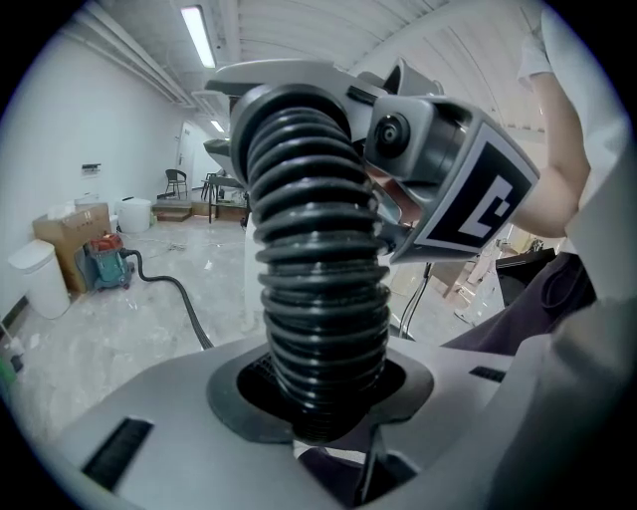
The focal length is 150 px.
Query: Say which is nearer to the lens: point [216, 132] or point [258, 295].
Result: The nearer one is point [258, 295].
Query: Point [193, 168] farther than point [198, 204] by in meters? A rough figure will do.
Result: That's about 1.1 m.
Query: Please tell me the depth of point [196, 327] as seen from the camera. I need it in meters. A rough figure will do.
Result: Estimated at 0.8 m.
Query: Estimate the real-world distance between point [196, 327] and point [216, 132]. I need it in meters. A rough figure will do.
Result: About 7.5 m.
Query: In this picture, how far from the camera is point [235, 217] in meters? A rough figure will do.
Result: It's roughly 3.0 m from the lens.
